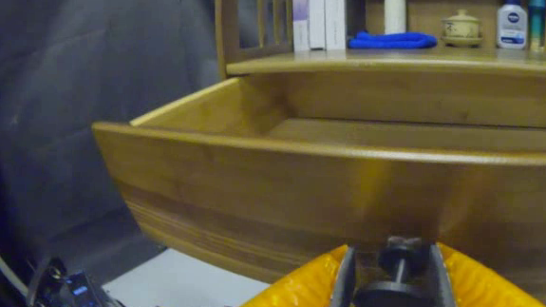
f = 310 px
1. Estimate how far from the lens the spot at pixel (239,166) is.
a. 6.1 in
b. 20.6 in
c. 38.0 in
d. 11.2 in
a.
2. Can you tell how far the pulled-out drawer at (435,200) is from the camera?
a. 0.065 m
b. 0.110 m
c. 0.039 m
b.
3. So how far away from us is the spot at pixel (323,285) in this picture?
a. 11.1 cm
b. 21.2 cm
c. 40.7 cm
a.
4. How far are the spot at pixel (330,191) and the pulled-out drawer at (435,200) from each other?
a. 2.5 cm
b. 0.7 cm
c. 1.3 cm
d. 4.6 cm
d.
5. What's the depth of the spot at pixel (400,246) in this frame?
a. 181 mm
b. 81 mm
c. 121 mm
c.
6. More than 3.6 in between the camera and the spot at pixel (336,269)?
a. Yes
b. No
a.
